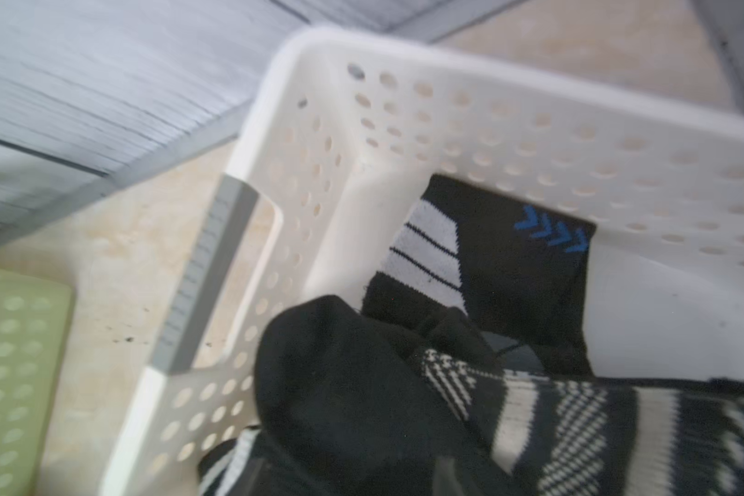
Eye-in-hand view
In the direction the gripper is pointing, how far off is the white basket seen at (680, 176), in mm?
Approximately 51 mm.
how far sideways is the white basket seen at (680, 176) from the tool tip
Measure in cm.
11.3 cm to the right to line up with the white basket seen at (680, 176).
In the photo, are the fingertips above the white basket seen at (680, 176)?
No.
